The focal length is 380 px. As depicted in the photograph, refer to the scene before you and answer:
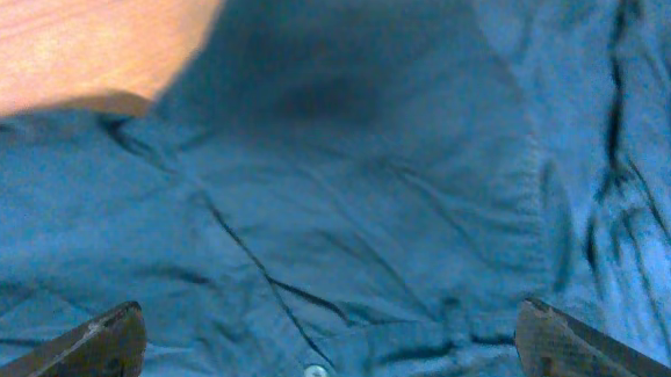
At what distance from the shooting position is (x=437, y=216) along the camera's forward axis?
0.311 metres

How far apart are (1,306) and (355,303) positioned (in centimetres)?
28.0

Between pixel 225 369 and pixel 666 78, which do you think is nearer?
pixel 225 369

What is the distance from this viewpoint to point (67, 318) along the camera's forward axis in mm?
288

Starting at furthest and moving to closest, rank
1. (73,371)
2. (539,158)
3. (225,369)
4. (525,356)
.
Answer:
(539,158), (225,369), (525,356), (73,371)

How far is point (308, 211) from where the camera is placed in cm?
30.7

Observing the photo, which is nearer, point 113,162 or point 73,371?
point 73,371

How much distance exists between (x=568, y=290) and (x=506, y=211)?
0.262ft

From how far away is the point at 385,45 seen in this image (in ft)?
1.082

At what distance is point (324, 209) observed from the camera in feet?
1.009

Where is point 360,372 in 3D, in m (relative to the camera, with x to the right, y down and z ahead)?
(0.019, 0.144, 0.291)

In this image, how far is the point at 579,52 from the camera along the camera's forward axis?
343mm

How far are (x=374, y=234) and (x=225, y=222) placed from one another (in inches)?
4.77

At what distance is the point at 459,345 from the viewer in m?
0.296

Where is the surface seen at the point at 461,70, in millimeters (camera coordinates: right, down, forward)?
(110, -103, 331)

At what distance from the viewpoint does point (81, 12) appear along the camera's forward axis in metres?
0.327

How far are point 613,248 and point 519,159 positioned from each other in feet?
0.359

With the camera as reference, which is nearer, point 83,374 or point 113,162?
point 83,374

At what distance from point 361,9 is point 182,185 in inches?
8.49

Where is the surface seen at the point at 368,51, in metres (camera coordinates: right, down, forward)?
(0.029, -0.119, 0.328)

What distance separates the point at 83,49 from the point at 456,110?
329 millimetres

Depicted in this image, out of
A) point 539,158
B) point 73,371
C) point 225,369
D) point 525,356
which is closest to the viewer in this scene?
point 73,371

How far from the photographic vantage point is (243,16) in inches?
13.03
